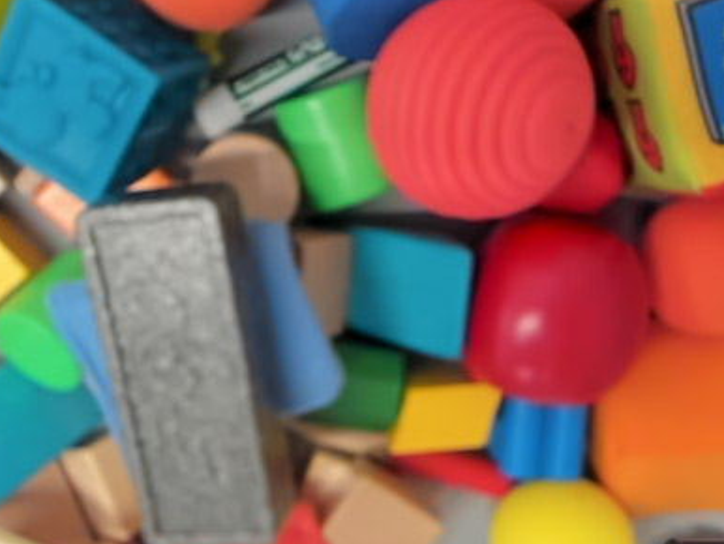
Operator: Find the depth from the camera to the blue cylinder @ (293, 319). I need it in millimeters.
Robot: 338 millimeters
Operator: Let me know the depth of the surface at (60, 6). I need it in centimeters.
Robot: 31.4 centimeters
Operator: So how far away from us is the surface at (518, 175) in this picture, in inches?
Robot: 13.0 inches
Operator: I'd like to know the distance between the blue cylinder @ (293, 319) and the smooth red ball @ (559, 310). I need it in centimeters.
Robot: 10.3 centimeters
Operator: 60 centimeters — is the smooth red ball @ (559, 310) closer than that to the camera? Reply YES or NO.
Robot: YES
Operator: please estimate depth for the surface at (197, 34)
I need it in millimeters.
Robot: 378 millimeters
